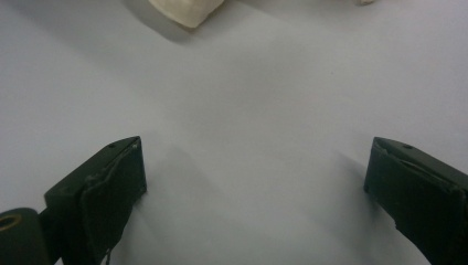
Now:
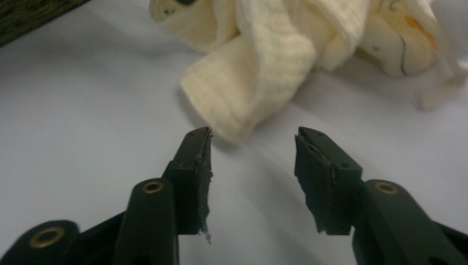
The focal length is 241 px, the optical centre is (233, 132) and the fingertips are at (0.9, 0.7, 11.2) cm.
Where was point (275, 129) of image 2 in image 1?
[228, 23]
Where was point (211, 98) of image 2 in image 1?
out of view
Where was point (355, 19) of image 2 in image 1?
out of view
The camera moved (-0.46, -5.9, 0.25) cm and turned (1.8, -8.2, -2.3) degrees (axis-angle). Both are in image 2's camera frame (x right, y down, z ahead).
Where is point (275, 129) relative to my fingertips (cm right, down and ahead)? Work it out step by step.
Same point in image 1: (228, 23)
Lens distortion: small
Corrected for the turn = (228, 23) rotated by (-1.8, 8.2, 2.3) degrees = (267, 32)
Shift in y = 32 − 129 = -97 px
Pixels from centre = 32 − 132 = -100 px
Depth = (focal length × move down − pixels from centre × move ahead) / shift = (241 × (-5.9) − (-100) × 0.25) / (-97) = (-1421.9 − (-25)) / (-97) = -1396.9 / (-97) = 14.4 cm
Right of the camera = (x − centre x) × depth / focal length = (275 − 233) × 14.4 / 241 = 2.5 cm
Down from the camera = (y − centre y) × depth / focal length = (129 − 132) × 14.4 / 241 = -0.2 cm
From the fingertips = (right, down, depth) − fingertips = (2.5, -0.2, 14.4) − (0.9, 0.7, 11.2) = (1.6, -0.9, 3.2) cm
Between the fingers? no
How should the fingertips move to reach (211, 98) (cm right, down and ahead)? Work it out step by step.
Same point in image 1: out of view, so can't triangulate
Depth ≈ 11.9 cm
Right of the camera = (x − centre x) × depth / focal length = (211 − 233) × 11.9 / 241 = -1.1 cm
Down from the camera = (y − centre y) × depth / focal length = (98 − 132) × 11.9 / 241 = -1.7 cm
From the fingertips = (right, down, depth) − fingertips = (-1.1, -1.7, 11.9) − (0.9, 0.7, 11.2) = (-2.0, -2.4, 0.7) cm
Between the fingers? no
